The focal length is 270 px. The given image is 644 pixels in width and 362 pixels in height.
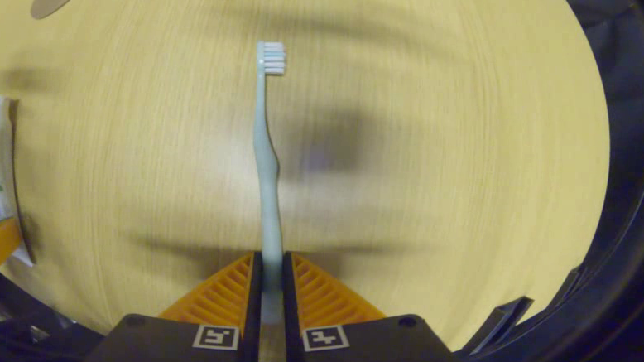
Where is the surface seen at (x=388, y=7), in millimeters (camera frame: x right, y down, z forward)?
(57, -139, 152)

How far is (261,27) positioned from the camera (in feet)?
0.457

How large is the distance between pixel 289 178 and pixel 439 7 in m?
0.195

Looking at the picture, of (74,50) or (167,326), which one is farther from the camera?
(74,50)

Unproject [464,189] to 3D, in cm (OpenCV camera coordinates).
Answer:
(10.3, 1.0, 17.2)

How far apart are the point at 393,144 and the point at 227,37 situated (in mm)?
130

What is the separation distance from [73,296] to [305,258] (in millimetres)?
212

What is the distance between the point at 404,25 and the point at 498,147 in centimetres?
12.5

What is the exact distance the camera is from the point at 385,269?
0.167 m

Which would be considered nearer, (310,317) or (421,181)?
(310,317)

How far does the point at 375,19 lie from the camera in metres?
0.151

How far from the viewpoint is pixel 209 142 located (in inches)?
5.59

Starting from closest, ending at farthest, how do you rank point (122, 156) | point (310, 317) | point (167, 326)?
point (167, 326) → point (310, 317) → point (122, 156)

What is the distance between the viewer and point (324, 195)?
0.509 feet

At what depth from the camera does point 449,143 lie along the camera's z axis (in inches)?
6.55

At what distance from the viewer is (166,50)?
0.427 ft

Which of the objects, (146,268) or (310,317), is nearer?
(310,317)

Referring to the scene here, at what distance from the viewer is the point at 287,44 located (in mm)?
143

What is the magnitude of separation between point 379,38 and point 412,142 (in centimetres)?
8.1

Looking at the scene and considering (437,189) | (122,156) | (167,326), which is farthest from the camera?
(437,189)

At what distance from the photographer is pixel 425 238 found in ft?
0.558

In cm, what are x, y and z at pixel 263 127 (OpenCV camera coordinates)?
(-3.2, -3.4, 14.3)

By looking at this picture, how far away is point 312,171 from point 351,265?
73 millimetres
